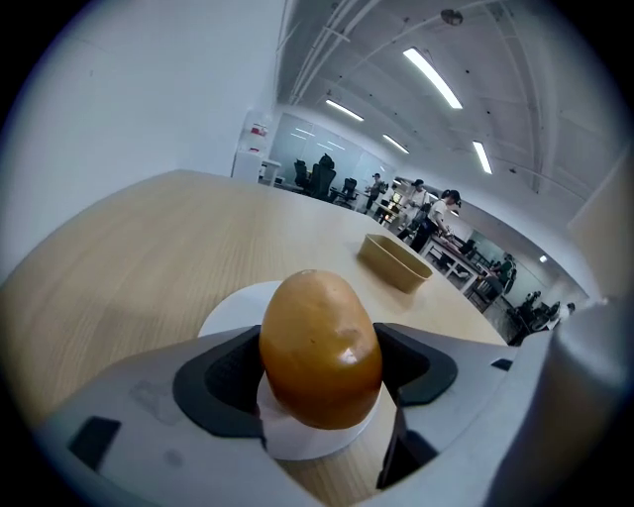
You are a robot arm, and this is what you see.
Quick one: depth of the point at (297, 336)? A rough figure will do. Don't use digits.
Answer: six centimetres
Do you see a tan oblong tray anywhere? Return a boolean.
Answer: true
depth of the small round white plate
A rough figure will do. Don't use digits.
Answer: eleven centimetres
